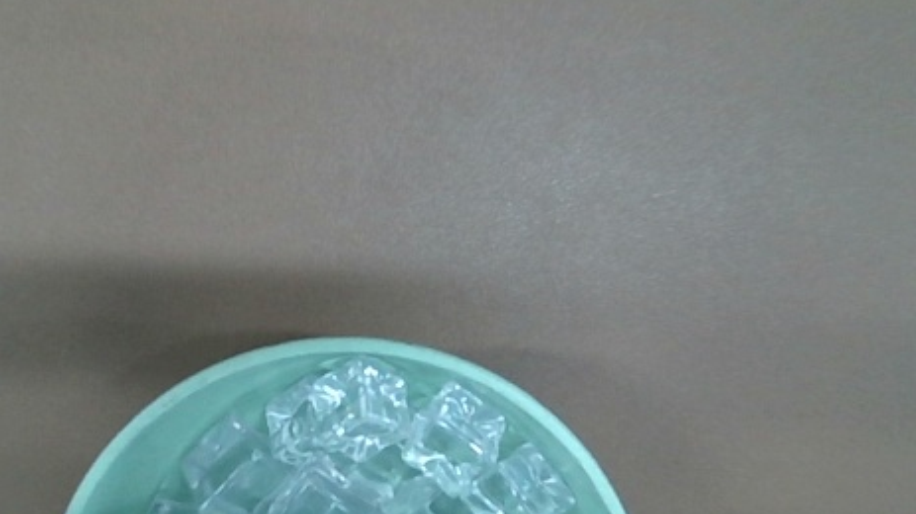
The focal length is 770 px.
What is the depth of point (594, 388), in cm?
21.6
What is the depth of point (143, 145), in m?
0.209
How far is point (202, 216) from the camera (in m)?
0.211
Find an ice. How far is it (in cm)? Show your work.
Pixel: (458, 429)
Opposite edges: (421, 412), (490, 465)
Apparent size = √((490 - 421)² + (465 - 412)²) = 87 px
Real size ≈ 2.0 cm
Depth = focal length × real size / apparent size = 770 × 2.0 / 87 = 17.7 cm
